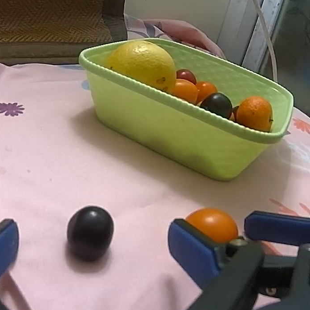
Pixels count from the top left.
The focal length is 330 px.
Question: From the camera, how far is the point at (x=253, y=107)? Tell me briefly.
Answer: Approximately 26.7 centimeters.

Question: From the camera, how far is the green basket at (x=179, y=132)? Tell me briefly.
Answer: Approximately 22.9 centimeters.

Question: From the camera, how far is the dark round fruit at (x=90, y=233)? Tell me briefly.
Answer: Approximately 14.7 centimeters.

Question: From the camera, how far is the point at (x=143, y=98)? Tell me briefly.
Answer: Approximately 22.5 centimeters.

